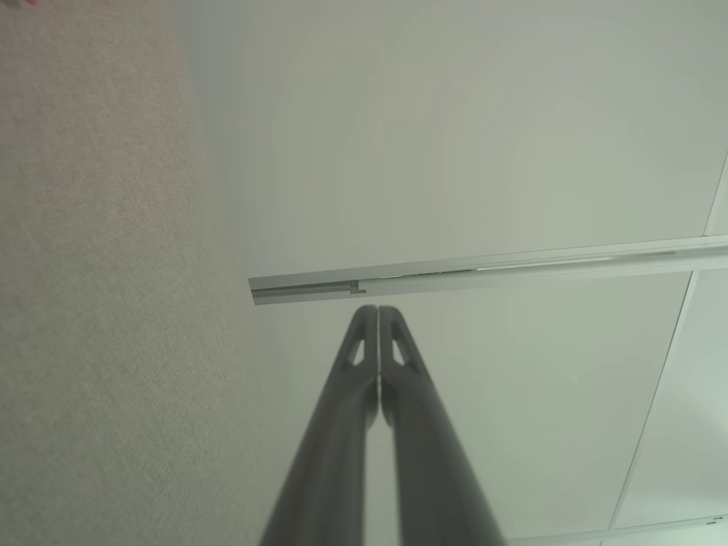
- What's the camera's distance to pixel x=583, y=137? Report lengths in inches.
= 26.8
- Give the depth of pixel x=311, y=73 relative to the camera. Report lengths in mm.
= 641
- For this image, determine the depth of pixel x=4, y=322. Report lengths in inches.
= 6.3
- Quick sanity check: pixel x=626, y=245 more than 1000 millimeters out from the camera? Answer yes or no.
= no
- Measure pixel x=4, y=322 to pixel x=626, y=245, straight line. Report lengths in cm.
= 94.3
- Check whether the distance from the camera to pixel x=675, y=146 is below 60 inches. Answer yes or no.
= yes
